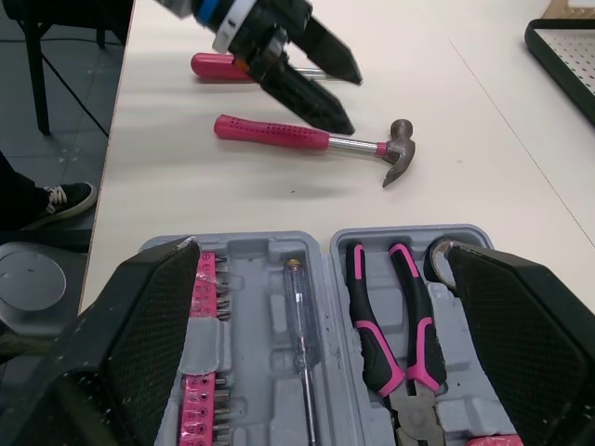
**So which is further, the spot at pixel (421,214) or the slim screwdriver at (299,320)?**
The spot at pixel (421,214)

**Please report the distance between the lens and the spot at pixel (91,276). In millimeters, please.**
240 mm

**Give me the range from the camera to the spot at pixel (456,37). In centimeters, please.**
46.0 cm

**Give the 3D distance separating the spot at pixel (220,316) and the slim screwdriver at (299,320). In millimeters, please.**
47 mm

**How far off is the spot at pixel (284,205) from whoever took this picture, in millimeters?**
285 mm

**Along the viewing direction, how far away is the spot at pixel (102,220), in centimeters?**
26.5 cm

